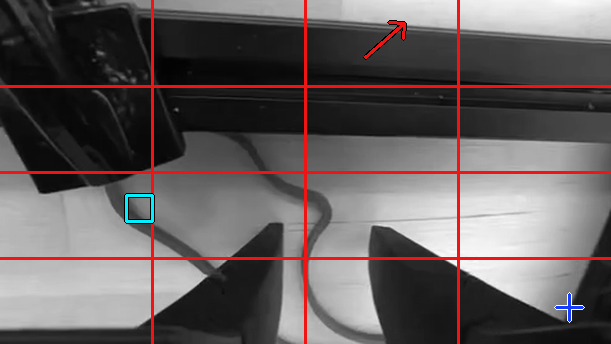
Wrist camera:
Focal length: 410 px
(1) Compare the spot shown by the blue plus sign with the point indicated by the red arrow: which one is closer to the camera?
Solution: point indicated by the red arrow
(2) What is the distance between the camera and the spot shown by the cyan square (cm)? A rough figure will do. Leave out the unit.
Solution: 10
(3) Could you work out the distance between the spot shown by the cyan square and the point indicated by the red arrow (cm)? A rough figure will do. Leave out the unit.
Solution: 8
